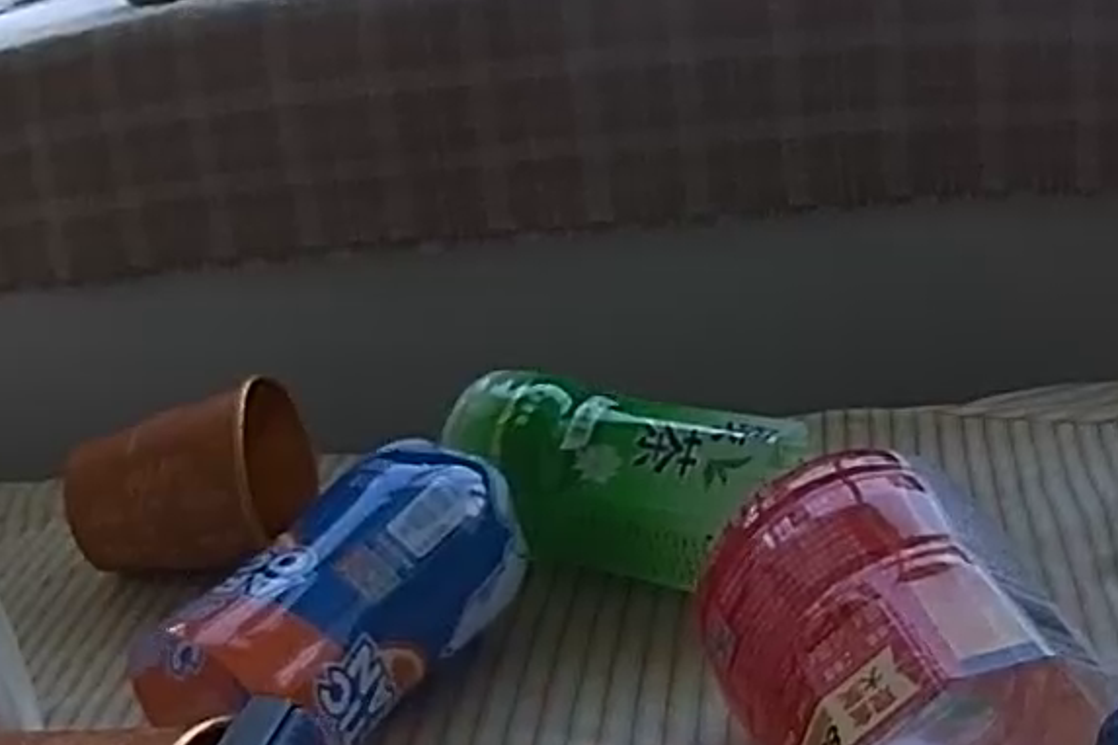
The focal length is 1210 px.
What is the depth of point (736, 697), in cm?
28.5
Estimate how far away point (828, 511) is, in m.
0.285
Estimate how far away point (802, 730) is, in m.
0.252
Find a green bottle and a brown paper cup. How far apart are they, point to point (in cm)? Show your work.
Green bottle: pixel (633, 490), depth ≈ 37.1 cm
Brown paper cup: pixel (209, 480), depth ≈ 38.5 cm
Gap in the image plane ≈ 14.7 cm
Depth gap = 38.5 - 37.1 = 1.4 cm
Total distance = sqrt(gap in the image plane^2 + depth gap^2) = sqrt(14.7^2 + 1.4^2) = 14.8 cm
